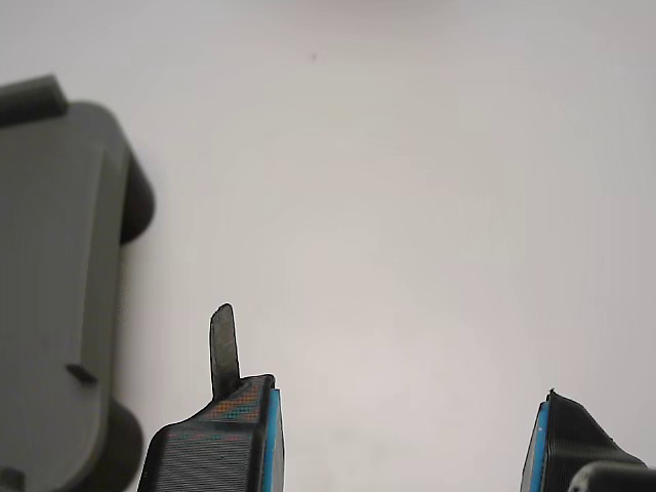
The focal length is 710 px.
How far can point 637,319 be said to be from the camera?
286 millimetres

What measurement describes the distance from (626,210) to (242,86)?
20.2 cm

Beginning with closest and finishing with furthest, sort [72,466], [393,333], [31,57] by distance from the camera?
[72,466] < [393,333] < [31,57]

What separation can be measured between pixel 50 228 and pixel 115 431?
0.277 ft

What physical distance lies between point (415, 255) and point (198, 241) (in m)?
0.097

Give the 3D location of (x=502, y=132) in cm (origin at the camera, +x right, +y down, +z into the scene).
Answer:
(7.9, -6.3, 33.0)

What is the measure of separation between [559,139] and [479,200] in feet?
0.183

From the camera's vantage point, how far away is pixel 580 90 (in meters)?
0.339

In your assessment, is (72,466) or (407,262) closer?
(72,466)

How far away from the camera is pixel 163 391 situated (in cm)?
28.7

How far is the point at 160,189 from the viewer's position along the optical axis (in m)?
0.329

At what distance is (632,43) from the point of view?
35.2 centimetres

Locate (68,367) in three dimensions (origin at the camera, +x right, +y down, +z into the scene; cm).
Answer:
(-9.3, 3.6, 22.2)

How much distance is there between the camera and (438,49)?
0.354 meters

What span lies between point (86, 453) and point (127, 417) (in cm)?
5.3

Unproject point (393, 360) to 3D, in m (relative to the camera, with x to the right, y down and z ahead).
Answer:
(0.022, 0.040, 0.287)

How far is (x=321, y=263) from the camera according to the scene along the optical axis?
1.006ft

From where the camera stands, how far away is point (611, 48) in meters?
0.351

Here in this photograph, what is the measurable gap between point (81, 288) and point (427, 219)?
0.154 metres

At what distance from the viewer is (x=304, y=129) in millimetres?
337

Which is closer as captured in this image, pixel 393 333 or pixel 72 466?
pixel 72 466

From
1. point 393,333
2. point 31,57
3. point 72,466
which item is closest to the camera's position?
point 72,466
